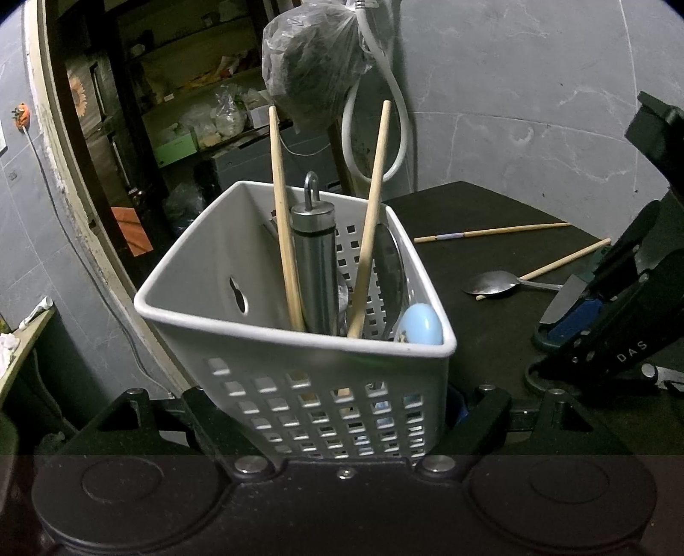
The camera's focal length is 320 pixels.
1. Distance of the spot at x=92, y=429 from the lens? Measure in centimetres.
6 centimetres
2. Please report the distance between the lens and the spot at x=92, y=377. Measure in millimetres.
779 millimetres
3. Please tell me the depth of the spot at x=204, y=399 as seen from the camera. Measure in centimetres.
9 centimetres
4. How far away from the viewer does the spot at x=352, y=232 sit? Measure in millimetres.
178 millimetres
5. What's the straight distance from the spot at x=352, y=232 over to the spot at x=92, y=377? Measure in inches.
42 inches
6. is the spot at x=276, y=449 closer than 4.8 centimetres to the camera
no
